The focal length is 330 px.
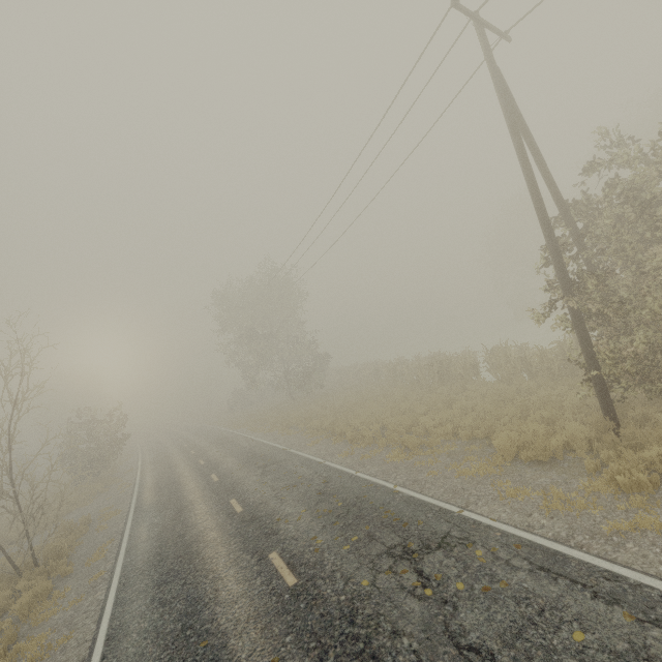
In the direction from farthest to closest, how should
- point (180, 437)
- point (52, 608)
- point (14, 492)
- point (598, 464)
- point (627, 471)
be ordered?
point (180, 437)
point (14, 492)
point (52, 608)
point (598, 464)
point (627, 471)

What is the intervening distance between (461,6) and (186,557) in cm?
1657

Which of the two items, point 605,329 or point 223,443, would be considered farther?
point 223,443

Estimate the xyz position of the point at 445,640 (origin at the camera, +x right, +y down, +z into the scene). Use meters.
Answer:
(1.53, 4.16, 4.44)

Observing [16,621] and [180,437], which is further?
[180,437]

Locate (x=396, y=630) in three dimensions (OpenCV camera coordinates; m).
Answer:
(0.96, 4.36, 4.82)

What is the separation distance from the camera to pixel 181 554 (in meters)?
9.34

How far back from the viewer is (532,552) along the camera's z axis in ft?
18.1

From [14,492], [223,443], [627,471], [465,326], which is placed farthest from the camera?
[465,326]

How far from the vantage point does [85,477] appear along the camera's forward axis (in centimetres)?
2678

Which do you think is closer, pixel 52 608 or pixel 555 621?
pixel 555 621

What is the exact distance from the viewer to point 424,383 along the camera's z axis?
21656 mm

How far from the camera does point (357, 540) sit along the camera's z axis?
729 centimetres

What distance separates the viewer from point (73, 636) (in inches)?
303

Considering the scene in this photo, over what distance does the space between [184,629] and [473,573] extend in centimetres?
550

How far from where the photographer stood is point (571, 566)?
504 cm

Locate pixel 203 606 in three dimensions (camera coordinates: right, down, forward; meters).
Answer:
(-2.62, 5.66, 6.80)

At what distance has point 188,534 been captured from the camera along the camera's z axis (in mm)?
10523

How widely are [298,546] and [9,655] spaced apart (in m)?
7.03

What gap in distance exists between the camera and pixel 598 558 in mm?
5066

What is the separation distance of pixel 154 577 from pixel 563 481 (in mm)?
10356

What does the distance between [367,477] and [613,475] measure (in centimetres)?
622
